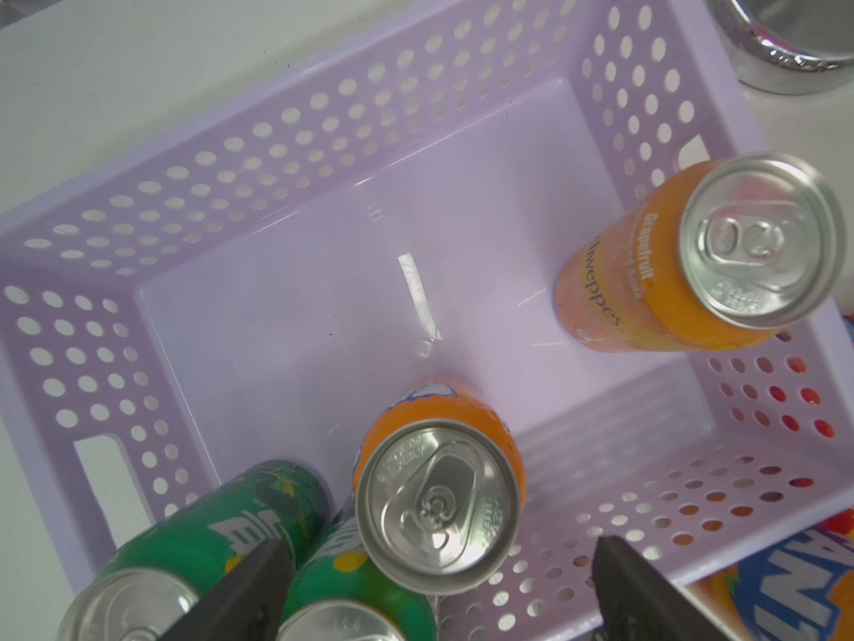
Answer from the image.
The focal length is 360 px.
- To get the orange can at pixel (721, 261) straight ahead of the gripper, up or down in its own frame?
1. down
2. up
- 2
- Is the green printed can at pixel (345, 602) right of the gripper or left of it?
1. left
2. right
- 1
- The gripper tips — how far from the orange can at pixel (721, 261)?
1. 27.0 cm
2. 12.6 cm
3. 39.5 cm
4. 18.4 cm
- 2
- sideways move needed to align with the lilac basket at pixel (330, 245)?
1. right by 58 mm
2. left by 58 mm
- 2
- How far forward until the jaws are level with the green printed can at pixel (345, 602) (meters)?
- 0.008 m.
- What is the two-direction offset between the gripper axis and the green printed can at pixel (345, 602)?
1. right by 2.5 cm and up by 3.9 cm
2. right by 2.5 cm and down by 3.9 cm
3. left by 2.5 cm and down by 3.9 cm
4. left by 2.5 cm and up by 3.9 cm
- 3
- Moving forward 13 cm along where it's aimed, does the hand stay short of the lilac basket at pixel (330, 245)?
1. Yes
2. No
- 1
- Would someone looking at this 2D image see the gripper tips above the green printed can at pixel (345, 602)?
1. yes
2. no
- 1
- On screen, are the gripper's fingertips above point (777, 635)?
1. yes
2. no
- 1
